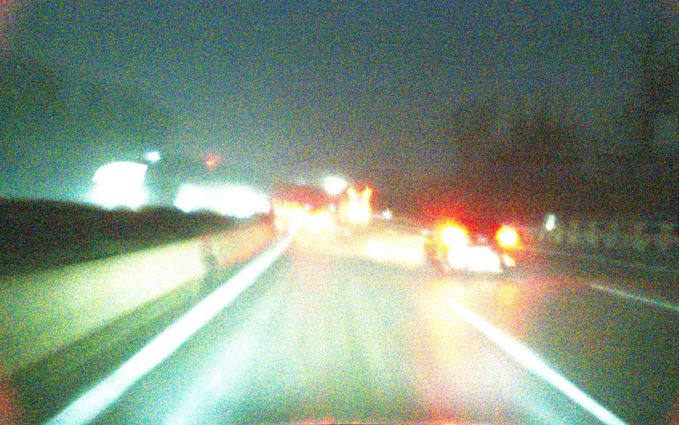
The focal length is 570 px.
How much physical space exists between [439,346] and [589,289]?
5856 millimetres

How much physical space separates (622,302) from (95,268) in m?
8.10

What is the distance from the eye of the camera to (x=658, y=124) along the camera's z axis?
46696mm

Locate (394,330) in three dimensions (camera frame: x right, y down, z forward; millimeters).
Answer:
(633, 1498, 7382)

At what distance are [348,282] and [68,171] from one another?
65.7 m

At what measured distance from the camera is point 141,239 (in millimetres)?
10616

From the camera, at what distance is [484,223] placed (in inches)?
489

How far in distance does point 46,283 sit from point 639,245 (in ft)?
114

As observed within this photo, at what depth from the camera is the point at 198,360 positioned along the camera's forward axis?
19.0 feet

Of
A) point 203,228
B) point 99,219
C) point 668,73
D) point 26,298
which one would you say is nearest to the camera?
point 26,298

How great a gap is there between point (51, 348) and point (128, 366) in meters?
1.16

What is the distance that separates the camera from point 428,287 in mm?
11339

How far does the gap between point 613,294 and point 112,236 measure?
8.89m

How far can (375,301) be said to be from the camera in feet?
31.3

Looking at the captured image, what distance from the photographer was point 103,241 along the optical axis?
909 cm

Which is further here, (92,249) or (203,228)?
(203,228)

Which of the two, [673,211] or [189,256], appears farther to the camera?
[673,211]

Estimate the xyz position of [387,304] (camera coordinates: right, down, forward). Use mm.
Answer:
(706, 1497, 9433)

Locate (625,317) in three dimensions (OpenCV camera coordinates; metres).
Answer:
(4.16, 1.52, 8.47)

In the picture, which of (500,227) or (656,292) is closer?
(656,292)

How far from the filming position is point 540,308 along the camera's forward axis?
9218mm

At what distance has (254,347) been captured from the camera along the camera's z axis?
20.8 feet

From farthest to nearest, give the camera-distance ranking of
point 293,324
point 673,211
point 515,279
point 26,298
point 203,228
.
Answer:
point 673,211, point 203,228, point 515,279, point 293,324, point 26,298
